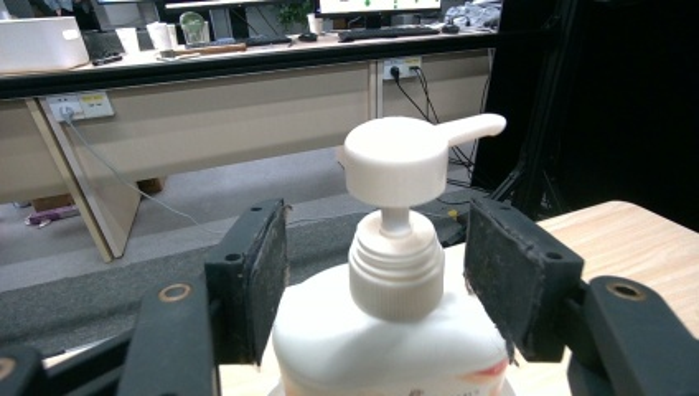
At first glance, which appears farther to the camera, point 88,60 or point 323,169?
point 323,169

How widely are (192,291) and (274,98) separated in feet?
4.595

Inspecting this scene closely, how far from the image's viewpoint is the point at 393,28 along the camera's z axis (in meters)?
1.625

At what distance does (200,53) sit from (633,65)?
1.395 m

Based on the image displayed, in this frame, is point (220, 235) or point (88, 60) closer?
point (88, 60)

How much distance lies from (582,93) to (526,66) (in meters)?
0.197

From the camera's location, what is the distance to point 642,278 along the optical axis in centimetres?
39.3

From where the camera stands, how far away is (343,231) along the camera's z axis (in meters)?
1.541

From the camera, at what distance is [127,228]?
5.180 ft

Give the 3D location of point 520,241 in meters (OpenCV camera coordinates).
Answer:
(0.038, 0.010, 0.080)

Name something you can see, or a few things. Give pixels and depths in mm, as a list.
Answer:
- screw collar (393, 273): 124 mm

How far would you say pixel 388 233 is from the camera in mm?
118

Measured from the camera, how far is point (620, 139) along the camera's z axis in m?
1.111

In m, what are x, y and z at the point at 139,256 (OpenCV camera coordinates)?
(-0.870, 0.240, 1.469)

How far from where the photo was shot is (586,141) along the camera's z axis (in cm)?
120.5

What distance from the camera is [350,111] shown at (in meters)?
1.525

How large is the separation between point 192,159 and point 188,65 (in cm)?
64.2

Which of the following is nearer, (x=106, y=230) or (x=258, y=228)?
(x=258, y=228)
